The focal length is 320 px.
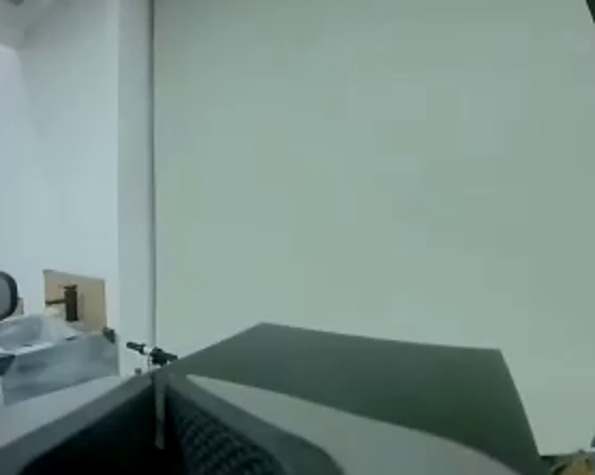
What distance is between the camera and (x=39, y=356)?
0.82 meters

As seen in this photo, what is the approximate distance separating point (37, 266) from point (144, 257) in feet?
2.58

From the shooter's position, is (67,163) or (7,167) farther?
(7,167)

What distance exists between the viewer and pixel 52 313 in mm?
1164

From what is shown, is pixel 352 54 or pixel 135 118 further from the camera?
pixel 135 118

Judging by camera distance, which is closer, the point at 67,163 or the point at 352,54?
the point at 352,54

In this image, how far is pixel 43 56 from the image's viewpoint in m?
1.33

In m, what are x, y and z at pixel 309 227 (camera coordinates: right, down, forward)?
(0.041, -0.032, 1.153)

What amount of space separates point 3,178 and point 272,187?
6.299ft

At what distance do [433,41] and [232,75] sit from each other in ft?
2.37

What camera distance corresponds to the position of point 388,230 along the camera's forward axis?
3.525ft

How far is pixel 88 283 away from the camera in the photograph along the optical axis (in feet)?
4.20

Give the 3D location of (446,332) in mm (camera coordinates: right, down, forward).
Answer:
(465, 283, 1034)

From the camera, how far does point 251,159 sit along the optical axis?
3.946 ft

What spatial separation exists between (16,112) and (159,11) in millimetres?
1218

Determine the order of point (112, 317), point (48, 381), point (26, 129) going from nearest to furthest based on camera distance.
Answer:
point (48, 381), point (112, 317), point (26, 129)

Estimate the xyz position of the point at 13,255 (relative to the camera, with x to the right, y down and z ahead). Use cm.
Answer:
(-178.2, 15.0, 153.7)

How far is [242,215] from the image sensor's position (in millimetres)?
1230

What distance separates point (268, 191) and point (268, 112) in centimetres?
29.1

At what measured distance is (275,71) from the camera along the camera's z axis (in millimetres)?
1143

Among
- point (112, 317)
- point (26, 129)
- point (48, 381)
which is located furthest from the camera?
point (26, 129)

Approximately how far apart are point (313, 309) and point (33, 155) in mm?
1726

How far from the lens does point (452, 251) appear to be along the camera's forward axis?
3.333 ft
